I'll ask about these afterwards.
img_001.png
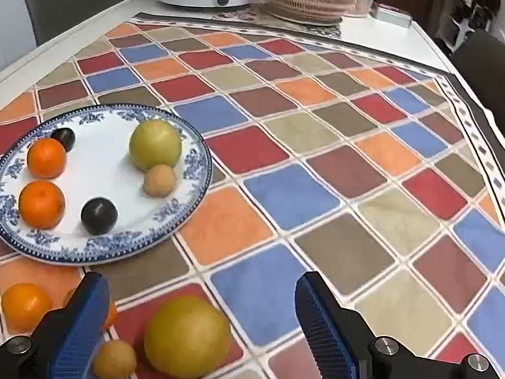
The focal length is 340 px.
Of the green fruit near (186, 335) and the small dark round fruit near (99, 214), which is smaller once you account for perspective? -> The small dark round fruit
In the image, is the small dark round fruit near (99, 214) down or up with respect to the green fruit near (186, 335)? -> Up
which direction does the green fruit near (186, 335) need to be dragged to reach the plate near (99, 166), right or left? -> Left
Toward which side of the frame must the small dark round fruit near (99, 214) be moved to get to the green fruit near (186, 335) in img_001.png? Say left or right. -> Right
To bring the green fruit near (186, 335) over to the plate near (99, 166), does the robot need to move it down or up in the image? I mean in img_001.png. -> Up
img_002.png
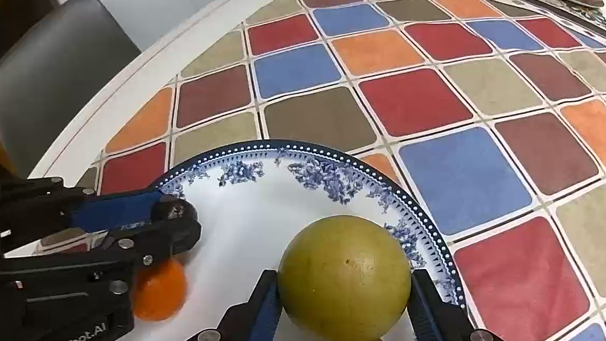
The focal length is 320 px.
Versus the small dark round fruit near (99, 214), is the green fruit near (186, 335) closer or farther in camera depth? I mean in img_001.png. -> Closer
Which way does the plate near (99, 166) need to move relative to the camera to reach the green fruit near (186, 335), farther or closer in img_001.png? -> Closer
